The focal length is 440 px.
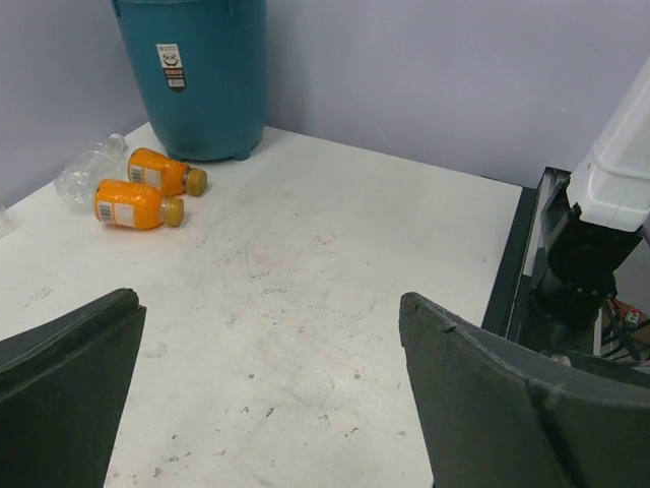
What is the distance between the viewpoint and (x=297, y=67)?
0.819 meters

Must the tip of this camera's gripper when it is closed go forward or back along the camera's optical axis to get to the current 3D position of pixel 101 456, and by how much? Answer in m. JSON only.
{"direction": "back", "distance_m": 0.037}

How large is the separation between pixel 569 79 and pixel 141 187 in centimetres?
62.8

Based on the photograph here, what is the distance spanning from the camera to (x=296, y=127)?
898 mm

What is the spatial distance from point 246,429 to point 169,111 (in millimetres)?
492

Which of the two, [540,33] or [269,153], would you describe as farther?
[269,153]

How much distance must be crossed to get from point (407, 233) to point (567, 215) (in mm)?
230

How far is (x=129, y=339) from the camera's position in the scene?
0.131m

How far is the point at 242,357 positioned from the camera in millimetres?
466

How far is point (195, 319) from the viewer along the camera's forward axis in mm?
501

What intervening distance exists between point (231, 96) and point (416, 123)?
12.91 inches

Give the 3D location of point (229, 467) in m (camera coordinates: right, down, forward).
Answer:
(-0.086, 0.198, 0.380)

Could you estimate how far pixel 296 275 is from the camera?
0.559 m

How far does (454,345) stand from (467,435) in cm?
1.9

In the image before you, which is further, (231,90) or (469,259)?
(231,90)

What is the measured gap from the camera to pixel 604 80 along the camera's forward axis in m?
0.642

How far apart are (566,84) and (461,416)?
69.8 centimetres

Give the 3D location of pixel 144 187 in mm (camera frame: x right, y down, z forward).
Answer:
(-257, -80, 605)

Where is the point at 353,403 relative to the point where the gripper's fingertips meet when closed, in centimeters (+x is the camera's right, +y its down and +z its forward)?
(4.7, 13.7, 28.4)

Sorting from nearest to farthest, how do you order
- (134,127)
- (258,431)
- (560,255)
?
1. (258,431)
2. (560,255)
3. (134,127)

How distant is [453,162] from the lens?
803mm

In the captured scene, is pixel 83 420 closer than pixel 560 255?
Yes

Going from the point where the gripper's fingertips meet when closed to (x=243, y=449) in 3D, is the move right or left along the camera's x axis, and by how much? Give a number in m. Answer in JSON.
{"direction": "left", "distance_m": 0.055}

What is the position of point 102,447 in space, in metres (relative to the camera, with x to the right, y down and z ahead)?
(-0.060, 0.055, 0.112)

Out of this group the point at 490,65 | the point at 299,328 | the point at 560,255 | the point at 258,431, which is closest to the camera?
the point at 258,431

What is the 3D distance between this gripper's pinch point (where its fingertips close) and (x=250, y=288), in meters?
0.401

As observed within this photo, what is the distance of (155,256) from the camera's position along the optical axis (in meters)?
0.577
